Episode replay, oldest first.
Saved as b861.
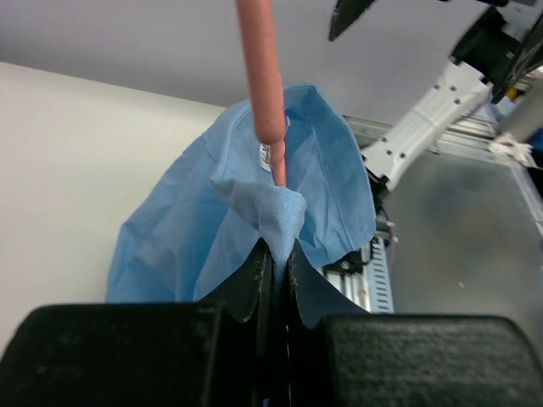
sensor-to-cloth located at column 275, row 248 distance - 11.7 centimetres
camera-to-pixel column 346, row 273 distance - 55.5 centimetres
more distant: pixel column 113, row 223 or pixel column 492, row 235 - pixel column 492, row 235
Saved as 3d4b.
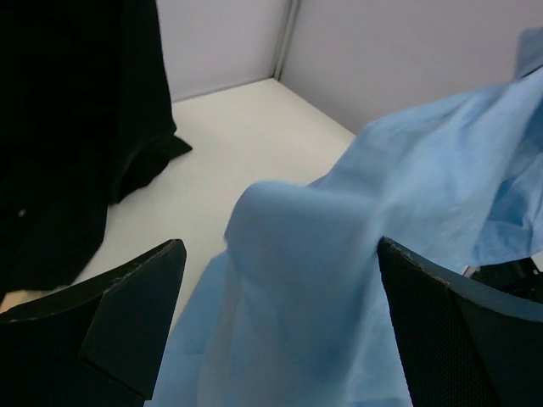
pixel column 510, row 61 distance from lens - 63.0 centimetres
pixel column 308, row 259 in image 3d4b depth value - 15.5 centimetres
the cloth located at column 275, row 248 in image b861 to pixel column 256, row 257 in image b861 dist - 0.8 centimetres
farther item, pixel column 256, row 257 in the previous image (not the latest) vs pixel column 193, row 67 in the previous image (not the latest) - pixel column 193, row 67 in the previous image (not the latest)
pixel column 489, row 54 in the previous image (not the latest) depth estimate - 43.1 centimetres
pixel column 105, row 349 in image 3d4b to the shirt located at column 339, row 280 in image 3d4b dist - 9.8 centimetres
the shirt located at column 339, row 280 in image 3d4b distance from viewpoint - 15.0 centimetres
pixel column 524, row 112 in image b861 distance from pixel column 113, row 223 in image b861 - 95.9 centimetres
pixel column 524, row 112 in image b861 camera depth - 81.6 centimetres
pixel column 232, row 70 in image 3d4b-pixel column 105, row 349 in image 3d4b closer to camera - pixel column 105, row 349 in image 3d4b
